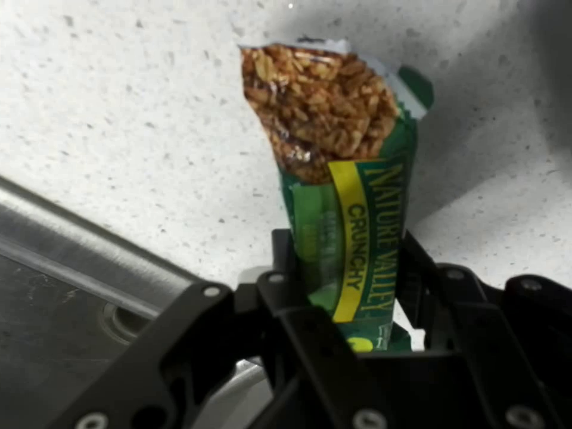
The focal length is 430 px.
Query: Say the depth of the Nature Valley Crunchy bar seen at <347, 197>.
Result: ~13.4 cm
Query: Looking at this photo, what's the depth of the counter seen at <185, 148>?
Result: ~16.6 cm
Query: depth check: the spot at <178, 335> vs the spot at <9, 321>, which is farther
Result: the spot at <9, 321>
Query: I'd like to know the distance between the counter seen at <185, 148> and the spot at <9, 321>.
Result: ~39.8 cm
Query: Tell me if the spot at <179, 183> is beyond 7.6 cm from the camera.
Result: yes
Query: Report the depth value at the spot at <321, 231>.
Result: ~14.0 cm
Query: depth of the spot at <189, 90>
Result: ~15.1 cm
